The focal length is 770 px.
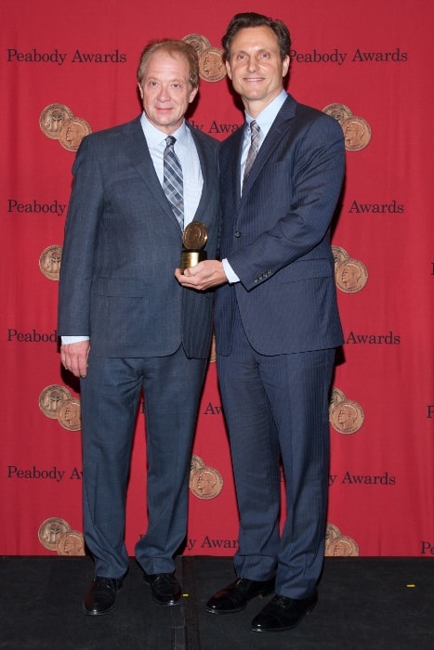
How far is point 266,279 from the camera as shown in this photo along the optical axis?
7.60 ft

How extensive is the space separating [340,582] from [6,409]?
145cm

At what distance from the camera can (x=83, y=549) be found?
3.17 metres

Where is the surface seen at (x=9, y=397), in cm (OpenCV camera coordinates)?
(-83, 29, 308)

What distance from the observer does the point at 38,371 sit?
309cm

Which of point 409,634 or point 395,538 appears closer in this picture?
point 409,634

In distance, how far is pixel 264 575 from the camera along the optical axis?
8.30 ft

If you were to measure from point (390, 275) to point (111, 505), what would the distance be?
1417 millimetres

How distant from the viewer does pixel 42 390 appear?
122 inches

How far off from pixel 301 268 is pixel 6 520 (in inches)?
66.4

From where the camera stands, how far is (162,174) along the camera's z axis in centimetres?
246

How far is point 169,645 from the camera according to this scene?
2232mm

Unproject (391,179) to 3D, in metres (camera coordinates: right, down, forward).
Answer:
(0.69, -0.57, 3.03)

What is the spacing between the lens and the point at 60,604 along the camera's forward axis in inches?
97.3

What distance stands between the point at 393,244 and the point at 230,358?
979 mm

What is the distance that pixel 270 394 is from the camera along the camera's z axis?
94.8 inches

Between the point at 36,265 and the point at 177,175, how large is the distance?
866 millimetres

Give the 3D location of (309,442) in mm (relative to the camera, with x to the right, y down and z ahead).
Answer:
(284, 363, 2375)

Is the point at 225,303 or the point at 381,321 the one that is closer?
the point at 225,303

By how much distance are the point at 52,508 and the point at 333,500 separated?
1152mm
